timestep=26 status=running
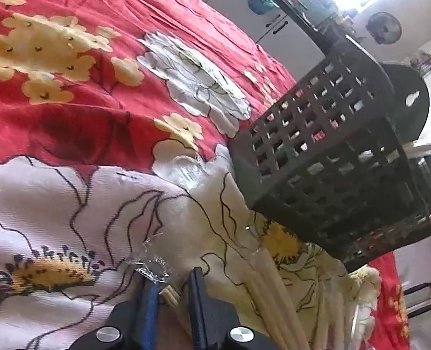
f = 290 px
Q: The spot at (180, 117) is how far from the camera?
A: approximately 7.1 inches
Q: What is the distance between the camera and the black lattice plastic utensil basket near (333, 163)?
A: approximately 6.0 inches
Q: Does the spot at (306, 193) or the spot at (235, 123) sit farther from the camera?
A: the spot at (235, 123)
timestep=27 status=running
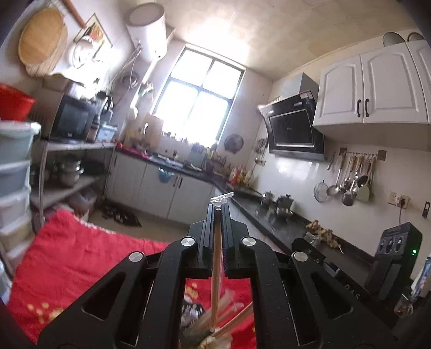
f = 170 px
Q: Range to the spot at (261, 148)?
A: approximately 91.4 inches
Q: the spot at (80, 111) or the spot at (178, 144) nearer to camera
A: the spot at (80, 111)
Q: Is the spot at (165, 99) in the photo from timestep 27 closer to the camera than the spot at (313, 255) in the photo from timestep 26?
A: no
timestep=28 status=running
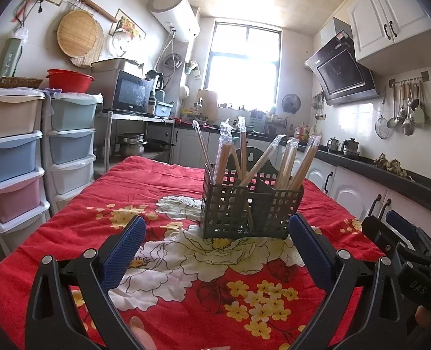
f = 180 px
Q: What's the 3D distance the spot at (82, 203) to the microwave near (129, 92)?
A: approximately 37.3 inches
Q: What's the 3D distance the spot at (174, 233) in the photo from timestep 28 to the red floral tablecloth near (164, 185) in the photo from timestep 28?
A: approximately 9.2 inches
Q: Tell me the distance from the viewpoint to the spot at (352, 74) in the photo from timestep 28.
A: approximately 38.1 inches
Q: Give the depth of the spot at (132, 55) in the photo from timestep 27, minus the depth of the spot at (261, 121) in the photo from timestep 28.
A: -37.9 inches
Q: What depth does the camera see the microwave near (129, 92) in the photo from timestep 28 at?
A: approximately 38.2 inches
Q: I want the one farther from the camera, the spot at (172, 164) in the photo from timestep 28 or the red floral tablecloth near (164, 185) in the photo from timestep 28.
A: the spot at (172, 164) in the photo from timestep 28
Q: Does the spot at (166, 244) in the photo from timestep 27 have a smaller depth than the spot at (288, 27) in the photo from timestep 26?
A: yes
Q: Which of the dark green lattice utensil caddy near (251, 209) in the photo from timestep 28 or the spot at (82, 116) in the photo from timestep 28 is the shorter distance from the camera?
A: the dark green lattice utensil caddy near (251, 209) in the photo from timestep 28
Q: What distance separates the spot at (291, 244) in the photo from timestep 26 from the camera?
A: approximately 7.0 inches
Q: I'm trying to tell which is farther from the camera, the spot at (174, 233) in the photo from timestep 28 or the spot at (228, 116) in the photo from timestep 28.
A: the spot at (228, 116) in the photo from timestep 28
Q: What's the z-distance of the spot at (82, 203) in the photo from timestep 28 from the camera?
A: approximately 11.5 inches
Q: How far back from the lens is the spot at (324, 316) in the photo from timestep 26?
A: approximately 6.9 inches
